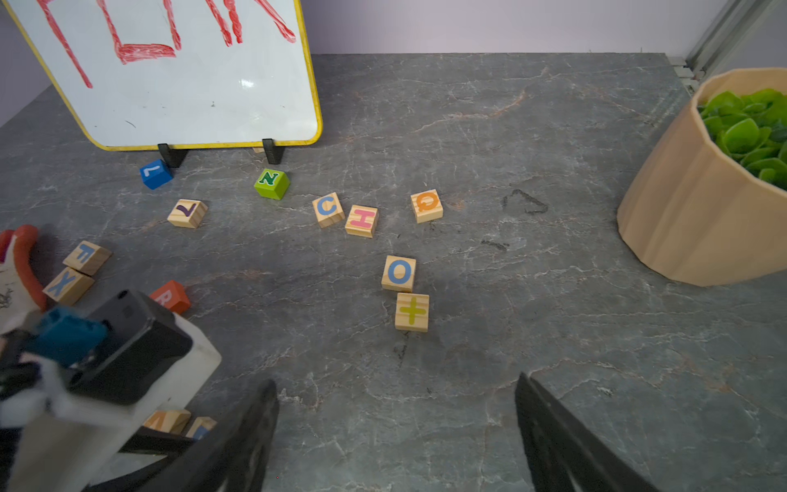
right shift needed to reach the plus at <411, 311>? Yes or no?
Yes
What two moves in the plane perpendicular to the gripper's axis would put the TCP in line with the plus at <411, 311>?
Right: 13mm and down: 79mm
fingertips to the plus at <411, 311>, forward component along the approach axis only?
136mm
